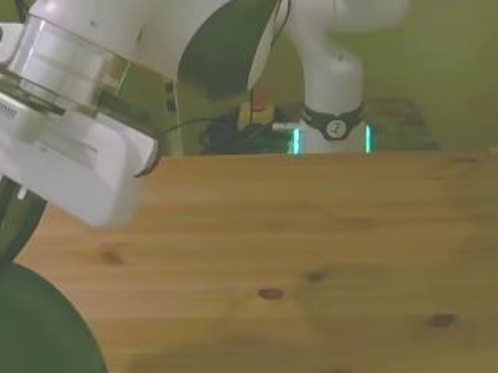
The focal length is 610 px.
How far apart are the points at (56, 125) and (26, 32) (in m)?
0.072
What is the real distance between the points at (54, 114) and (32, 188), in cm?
6.3
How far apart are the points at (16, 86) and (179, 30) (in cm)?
14.1
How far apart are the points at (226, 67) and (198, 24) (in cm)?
4.3
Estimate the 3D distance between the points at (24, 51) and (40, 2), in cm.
3.9
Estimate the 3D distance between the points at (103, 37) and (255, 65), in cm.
14.0
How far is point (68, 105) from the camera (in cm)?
47.1
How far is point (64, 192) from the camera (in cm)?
46.5
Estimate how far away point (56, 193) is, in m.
0.468
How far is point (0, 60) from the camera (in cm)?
46.8
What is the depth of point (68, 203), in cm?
46.4
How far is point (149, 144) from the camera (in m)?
0.459
